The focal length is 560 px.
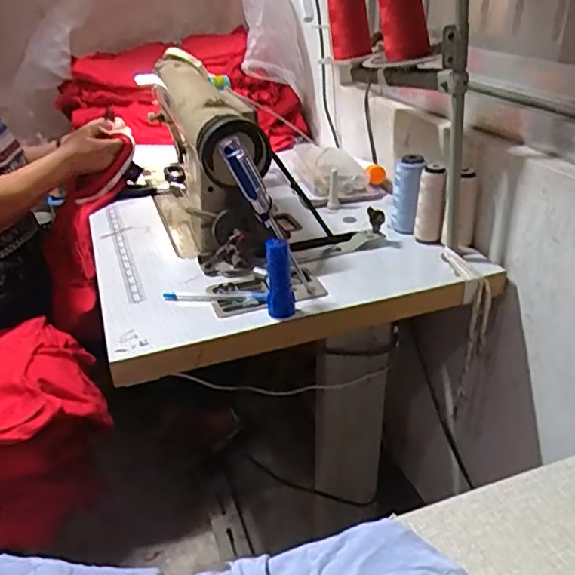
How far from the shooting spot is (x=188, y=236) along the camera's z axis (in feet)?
3.079

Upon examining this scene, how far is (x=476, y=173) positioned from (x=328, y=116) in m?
0.548

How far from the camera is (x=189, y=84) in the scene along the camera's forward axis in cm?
108.4

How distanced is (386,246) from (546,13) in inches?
22.01

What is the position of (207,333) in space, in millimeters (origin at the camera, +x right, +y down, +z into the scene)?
(-95, 56, 675)

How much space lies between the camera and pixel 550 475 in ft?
1.534

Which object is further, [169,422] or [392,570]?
[169,422]

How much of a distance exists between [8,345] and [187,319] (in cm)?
36.2

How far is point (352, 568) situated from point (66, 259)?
829 mm

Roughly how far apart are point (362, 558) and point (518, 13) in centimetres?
102.3

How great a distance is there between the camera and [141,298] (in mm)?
750

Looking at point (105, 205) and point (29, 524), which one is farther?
point (105, 205)

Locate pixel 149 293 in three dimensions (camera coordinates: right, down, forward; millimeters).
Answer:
(-185, 9, 758)

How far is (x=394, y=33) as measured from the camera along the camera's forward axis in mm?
752

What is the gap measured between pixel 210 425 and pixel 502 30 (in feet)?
3.645

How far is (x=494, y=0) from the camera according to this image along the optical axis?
1.058 metres

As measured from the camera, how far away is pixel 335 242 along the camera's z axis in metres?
0.865

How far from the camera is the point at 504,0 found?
1.047 meters

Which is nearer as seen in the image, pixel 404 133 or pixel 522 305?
pixel 522 305

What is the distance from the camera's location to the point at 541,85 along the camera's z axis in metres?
0.764

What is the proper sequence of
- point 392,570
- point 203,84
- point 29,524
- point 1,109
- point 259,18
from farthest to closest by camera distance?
point 1,109
point 259,18
point 203,84
point 29,524
point 392,570

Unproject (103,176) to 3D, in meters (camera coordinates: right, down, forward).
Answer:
(-0.343, -0.206, 1.053)

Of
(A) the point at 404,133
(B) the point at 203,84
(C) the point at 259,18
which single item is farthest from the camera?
(C) the point at 259,18
